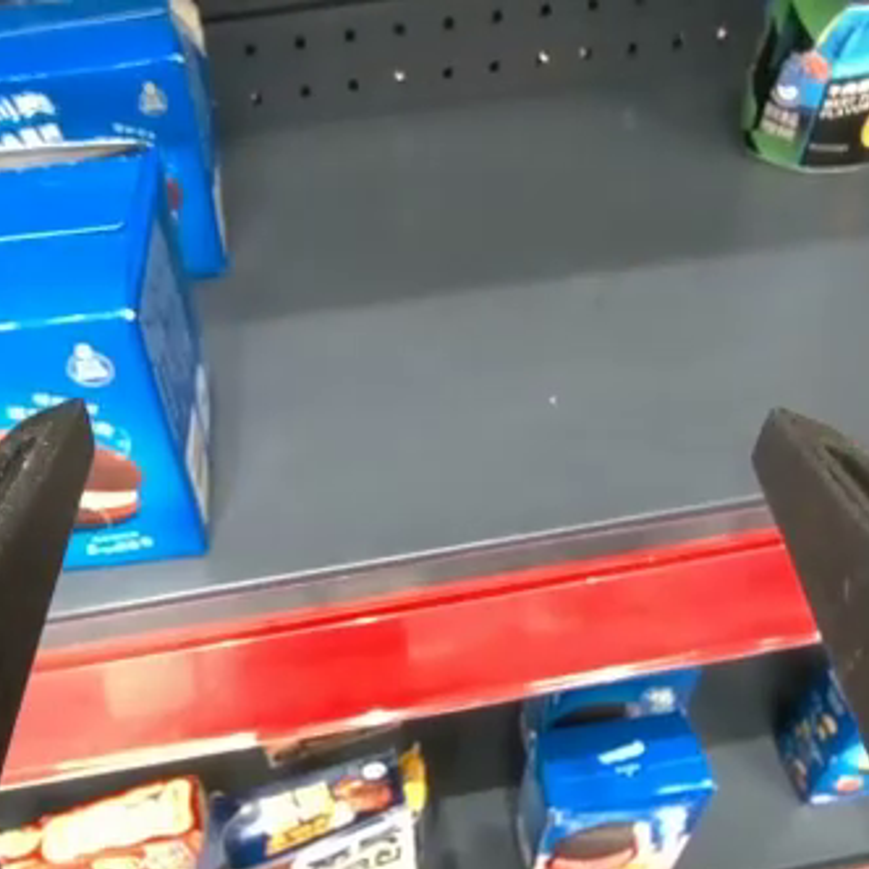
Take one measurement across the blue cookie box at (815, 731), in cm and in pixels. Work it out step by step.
Physical size: about 7.0 cm
Edge pixels: (801, 691), (839, 797)
Size in pixels = sqrt((839 - 801)^2 + (797 - 691)^2) = 113 px
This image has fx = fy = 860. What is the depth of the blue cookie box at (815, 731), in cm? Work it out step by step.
Depth = focal length * physical size / size in pixels = 860 * 7.0 / 113 = 53.3 cm
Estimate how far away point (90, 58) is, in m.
0.292
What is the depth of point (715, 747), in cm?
59.1
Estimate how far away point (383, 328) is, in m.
0.315
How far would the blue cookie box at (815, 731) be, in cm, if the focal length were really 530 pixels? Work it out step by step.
Depth = focal length * physical size / size in pixels = 530 * 7.0 / 113 = 32.8 cm
